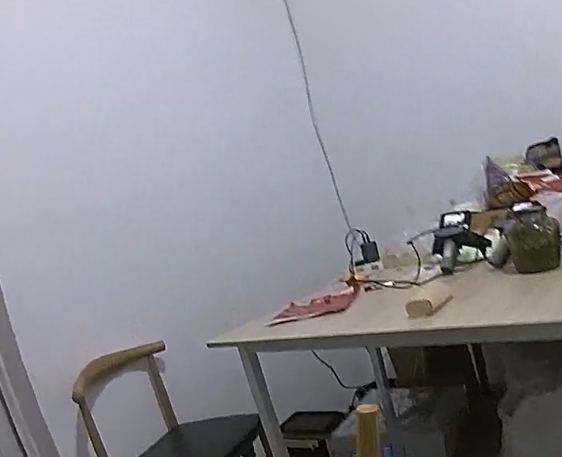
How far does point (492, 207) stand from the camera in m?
1.610

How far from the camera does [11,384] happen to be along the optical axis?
1.352 m

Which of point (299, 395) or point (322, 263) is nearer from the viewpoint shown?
point (299, 395)

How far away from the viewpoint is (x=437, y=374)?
1.368m

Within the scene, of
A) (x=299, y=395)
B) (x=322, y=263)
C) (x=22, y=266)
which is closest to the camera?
(x=22, y=266)

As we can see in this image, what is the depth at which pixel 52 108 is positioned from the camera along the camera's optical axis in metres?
1.472

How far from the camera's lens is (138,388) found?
1495mm

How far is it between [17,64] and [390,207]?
169.6cm

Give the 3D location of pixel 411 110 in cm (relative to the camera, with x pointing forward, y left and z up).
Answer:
(215.5, -56.0, 54.8)

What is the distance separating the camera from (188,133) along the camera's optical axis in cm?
188.3

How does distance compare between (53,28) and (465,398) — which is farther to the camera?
(53,28)

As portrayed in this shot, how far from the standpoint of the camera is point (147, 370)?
1.531 m

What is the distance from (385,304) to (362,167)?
1401 mm

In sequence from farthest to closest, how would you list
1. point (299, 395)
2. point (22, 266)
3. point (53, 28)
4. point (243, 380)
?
point (299, 395) > point (243, 380) > point (53, 28) > point (22, 266)

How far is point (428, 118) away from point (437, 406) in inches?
53.69

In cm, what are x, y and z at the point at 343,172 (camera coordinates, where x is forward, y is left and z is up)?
(243.7, -29.8, 27.8)

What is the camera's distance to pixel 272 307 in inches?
79.36

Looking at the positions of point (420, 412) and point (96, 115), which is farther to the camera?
point (96, 115)

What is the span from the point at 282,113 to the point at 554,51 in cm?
122.9

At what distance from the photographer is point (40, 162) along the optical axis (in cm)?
141.5

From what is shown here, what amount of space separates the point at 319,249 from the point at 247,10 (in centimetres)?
122.1

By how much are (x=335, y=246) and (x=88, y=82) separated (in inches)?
54.39

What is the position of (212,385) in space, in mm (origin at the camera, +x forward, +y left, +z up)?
(1700, 254, -545)
